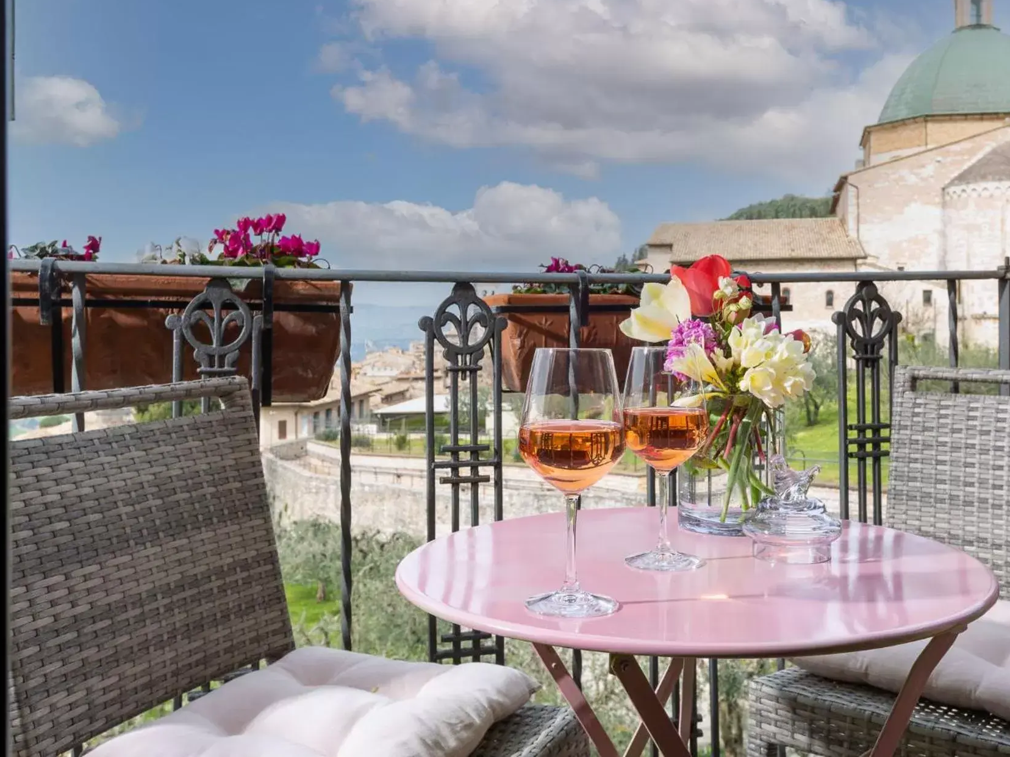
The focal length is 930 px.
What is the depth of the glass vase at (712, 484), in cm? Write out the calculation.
Endpoints: (782, 410), (681, 527)
Physical span ≈ 16.8 cm
Apparent span = sqrt((782 - 681)^2 + (527 - 410)^2) = 155 px
Distance = focal length * physical span / apparent span = 930 * 16.8 / 155 = 100.8 cm
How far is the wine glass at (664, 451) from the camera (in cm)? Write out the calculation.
Endpoints: (664, 347), (664, 572)
Physical span ≈ 23.0 cm
Apparent span = 572 - 347 = 225 px
Distance = focal length * physical span / apparent span = 930 * 23.0 / 225 = 95.1 cm
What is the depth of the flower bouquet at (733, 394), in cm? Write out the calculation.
Endpoints: (675, 266), (759, 502)
Physical span ≈ 27.0 cm
Apparent span = sqrt((759 - 675)^2 + (502 - 266)^2) = 251 px
Distance = focal length * physical span / apparent span = 930 * 27.0 / 251 = 100.0 cm
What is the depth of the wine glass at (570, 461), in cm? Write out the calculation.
Endpoints: (570, 347), (570, 618)
Physical span ≈ 25.0 cm
Apparent span = 618 - 347 = 271 px
Distance = focal length * physical span / apparent span = 930 * 25.0 / 271 = 85.8 cm
